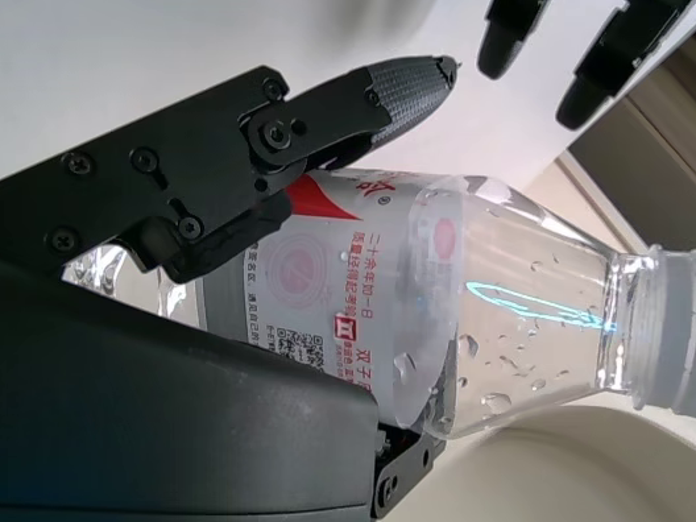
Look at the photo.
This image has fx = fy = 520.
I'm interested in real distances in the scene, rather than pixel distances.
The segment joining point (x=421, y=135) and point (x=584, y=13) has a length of 15.2 centimeters.
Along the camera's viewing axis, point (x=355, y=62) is 29.0 centimeters out.
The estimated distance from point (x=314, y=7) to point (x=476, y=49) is 15.6 centimeters.
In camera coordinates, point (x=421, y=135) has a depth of 41.9 centimeters.
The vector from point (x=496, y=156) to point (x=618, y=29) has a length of 34.6 centimeters.
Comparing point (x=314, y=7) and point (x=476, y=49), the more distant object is point (x=476, y=49).
